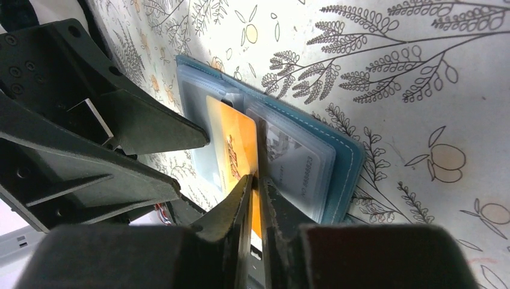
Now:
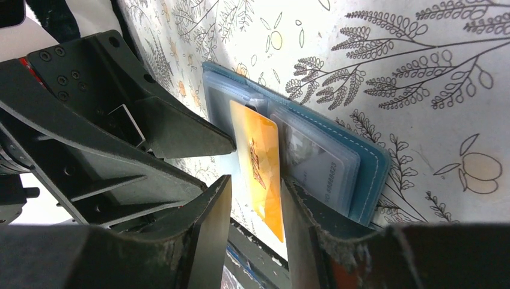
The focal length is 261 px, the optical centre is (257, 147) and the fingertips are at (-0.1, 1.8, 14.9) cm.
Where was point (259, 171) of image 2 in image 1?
[237, 168]
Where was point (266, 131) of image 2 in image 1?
[244, 127]
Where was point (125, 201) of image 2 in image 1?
[91, 203]
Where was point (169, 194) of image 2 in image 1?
[139, 193]
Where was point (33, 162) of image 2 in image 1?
out of view
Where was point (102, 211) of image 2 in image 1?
[64, 215]
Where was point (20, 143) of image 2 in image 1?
out of view
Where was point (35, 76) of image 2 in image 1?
out of view
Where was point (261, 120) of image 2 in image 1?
[238, 116]
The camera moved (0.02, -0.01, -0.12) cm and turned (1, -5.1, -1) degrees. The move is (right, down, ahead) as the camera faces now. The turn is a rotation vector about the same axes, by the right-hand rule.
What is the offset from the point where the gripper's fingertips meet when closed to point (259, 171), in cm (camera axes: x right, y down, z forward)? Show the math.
In image 1: (237, 168)
Lens distortion: small
Corrected for the turn = (237, 168) rotated by (-1, 5.1, 1) degrees = (260, 172)
Disparity in x = 260 - 259 = 1 px, too small to triangulate
Estimated depth ≈ 16.5 cm
Right of the camera = (x - centre x) × depth / focal length = (259 - 257) × 16.5 / 261 = 0.1 cm
Down from the camera = (y - centre y) × depth / focal length = (171 - 147) × 16.5 / 261 = 1.5 cm
Offset = (right, down, depth) - fingertips = (0.1, 1.5, 16.5) - (-0.1, 1.8, 14.9) = (0.2, -0.3, 1.6) cm
Is that point where the fingertips would close? maybe
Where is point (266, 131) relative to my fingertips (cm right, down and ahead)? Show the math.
In image 1: (244, 127)
Lens distortion: small
Corrected for the turn = (244, 127) rotated by (-1, 5.1, 1) degrees = (268, 132)
Disparity in x = 268 - 266 = 2 px, too small to triangulate
Estimated depth ≈ 14.5 cm
Right of the camera = (x - centre x) × depth / focal length = (266 - 257) × 14.5 / 261 = 0.5 cm
Down from the camera = (y - centre y) × depth / focal length = (131 - 147) × 14.5 / 261 = -0.9 cm
Offset = (right, down, depth) - fingertips = (0.5, -0.9, 14.5) - (-0.1, 1.8, 14.9) = (0.6, -2.7, -0.4) cm
Is that point where the fingertips would close? no
